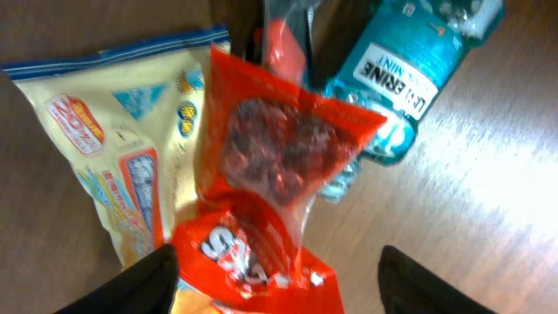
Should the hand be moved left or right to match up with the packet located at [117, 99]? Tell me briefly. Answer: Left, no doubt.
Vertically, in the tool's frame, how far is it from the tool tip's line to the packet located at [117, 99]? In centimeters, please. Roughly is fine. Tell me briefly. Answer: Should be 3cm up.
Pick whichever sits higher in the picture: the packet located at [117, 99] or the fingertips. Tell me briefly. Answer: The packet located at [117, 99] is higher in the picture.
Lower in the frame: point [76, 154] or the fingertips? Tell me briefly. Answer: The fingertips are lower in the frame.
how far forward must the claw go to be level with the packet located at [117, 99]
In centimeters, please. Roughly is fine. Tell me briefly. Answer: Something like 10cm.
